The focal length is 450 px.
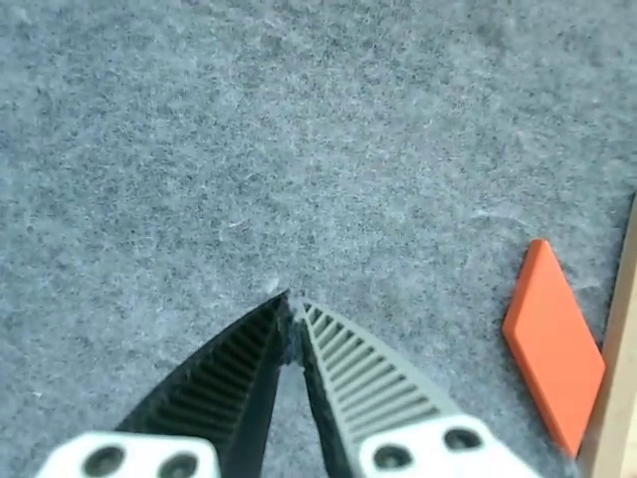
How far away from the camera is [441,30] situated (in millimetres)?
164

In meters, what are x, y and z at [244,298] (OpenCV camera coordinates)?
(-0.026, 0.021, 0.159)

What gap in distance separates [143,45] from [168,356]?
0.365 feet

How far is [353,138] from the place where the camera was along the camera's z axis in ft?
0.533

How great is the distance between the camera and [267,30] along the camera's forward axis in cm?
16.4

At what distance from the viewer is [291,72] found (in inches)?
6.42

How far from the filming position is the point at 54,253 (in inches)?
6.27

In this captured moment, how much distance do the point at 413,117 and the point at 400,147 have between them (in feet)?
0.040

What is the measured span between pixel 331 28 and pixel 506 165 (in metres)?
0.080

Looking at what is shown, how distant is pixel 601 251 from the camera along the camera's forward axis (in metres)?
0.162

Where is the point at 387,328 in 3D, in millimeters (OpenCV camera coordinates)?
(25, 31, 160)

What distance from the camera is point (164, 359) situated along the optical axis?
15.7cm

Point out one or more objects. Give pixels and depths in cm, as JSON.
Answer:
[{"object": "flat orange parallelogram", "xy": [552, 344], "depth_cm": 15.2}]

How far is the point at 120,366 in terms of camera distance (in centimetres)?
15.7
